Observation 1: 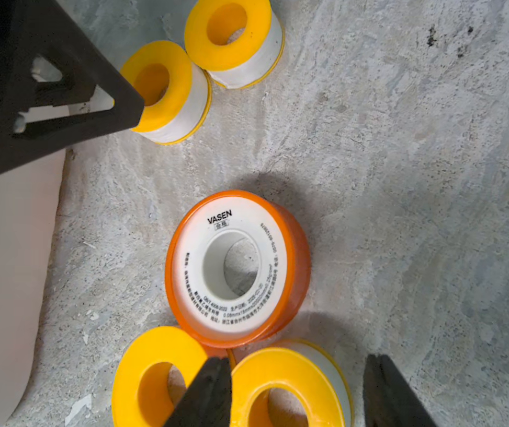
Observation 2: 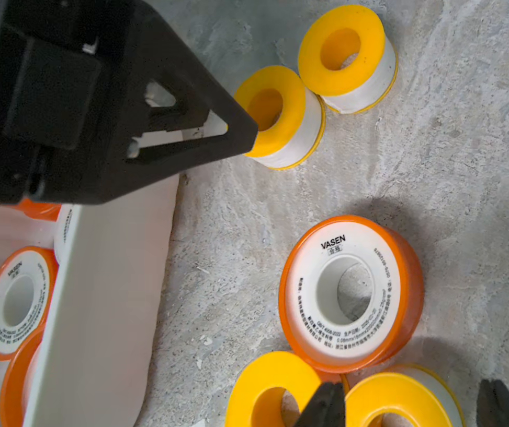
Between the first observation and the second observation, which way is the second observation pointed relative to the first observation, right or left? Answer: Left.
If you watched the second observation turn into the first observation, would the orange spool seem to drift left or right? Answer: Left.
